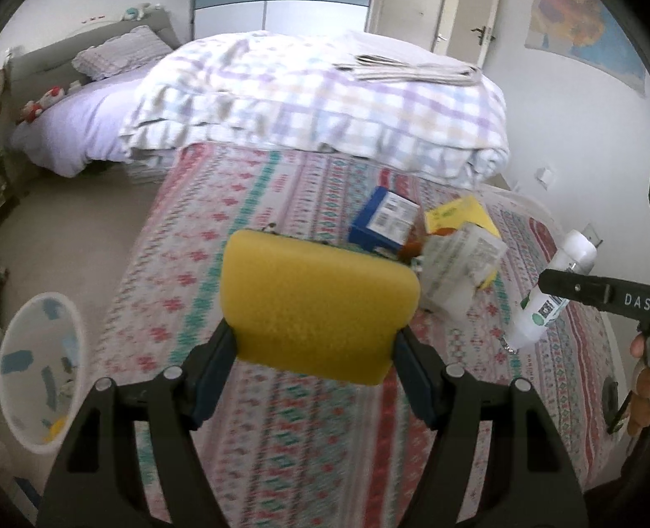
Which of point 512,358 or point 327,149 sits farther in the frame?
point 327,149

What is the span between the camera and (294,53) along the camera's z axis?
312 millimetres

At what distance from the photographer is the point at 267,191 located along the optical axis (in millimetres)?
297

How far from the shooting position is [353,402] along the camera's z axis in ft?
0.541

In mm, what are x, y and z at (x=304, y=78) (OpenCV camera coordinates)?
(-25, -255, 286)

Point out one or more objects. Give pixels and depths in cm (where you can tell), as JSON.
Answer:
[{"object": "yellow packet", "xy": [461, 210], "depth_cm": 24.9}, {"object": "yellow sponge", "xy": [319, 311], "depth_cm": 10.1}, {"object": "bottle", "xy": [574, 252]}, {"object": "white bin", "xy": [27, 323]}, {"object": "crumpled wrapper", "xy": [461, 261], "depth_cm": 20.8}, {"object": "wall", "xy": [574, 119]}]

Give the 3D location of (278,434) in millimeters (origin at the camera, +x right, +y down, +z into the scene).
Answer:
(-30, 115, 143)

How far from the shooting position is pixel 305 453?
13.7 cm

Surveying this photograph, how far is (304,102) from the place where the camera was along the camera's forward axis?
0.289 metres

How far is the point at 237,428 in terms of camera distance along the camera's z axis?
140 mm

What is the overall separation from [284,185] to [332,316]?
244mm

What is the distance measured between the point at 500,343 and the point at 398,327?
193 millimetres

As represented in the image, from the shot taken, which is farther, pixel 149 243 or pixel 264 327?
pixel 149 243

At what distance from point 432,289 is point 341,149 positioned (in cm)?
19.4

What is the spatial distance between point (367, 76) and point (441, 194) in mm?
204

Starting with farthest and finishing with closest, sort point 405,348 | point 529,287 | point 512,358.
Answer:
point 529,287
point 512,358
point 405,348

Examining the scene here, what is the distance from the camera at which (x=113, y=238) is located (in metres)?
0.579

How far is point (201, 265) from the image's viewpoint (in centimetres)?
21.7
